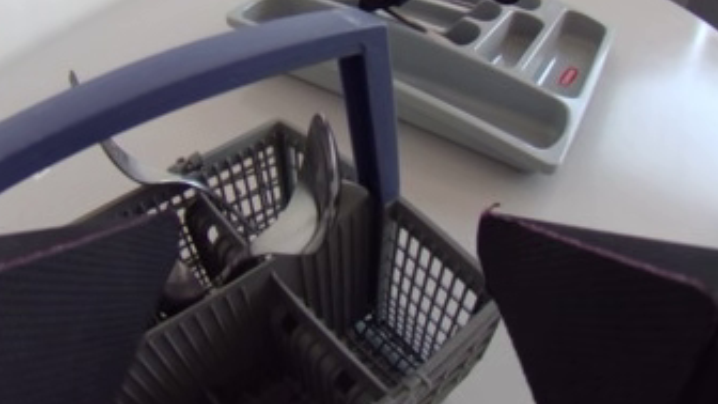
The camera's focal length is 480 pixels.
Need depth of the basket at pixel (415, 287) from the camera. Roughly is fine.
Its depth is about 9 in.
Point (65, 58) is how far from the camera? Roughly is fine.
Estimated at 21 in.
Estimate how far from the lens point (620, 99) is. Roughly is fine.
I'd estimate 18 in.
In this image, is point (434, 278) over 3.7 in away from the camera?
Yes.
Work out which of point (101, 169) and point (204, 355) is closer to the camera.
Point (204, 355) sits closer.
